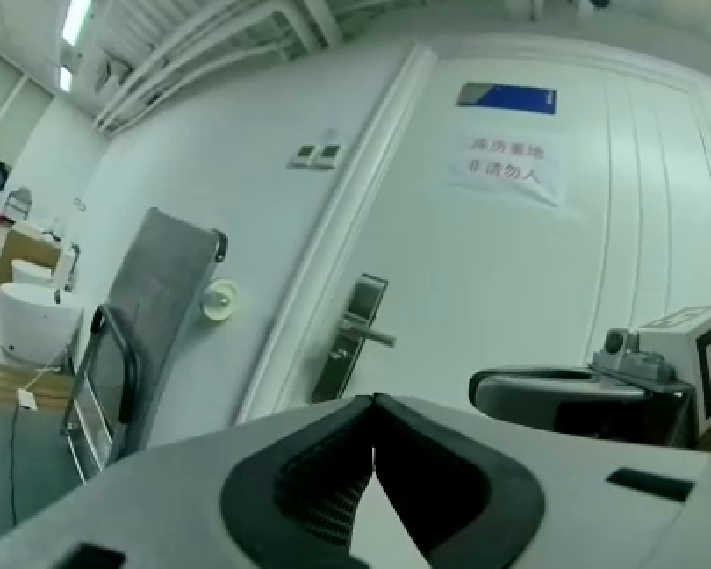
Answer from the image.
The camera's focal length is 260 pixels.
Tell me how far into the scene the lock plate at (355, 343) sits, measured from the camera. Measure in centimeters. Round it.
60 centimeters
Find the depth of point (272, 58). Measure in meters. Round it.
1.32 meters
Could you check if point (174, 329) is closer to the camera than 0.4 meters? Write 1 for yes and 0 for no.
0
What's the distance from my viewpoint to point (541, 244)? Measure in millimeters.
485 millimeters
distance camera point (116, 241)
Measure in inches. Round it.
60 inches
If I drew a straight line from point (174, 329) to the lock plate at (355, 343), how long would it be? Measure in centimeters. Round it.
46 centimeters
